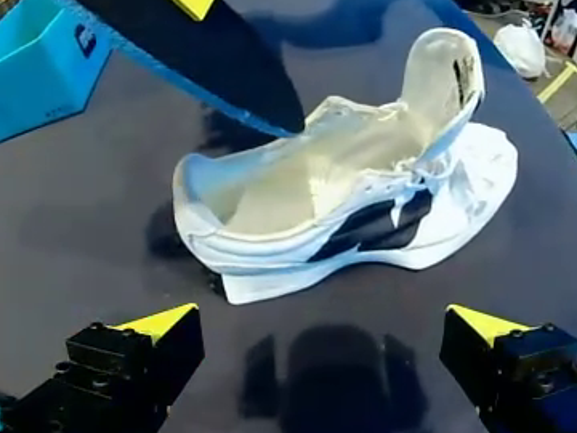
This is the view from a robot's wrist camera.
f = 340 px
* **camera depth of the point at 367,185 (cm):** 18.3
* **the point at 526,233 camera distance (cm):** 26.4
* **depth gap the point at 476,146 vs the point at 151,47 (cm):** 14.4
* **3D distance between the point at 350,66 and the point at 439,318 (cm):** 32.1
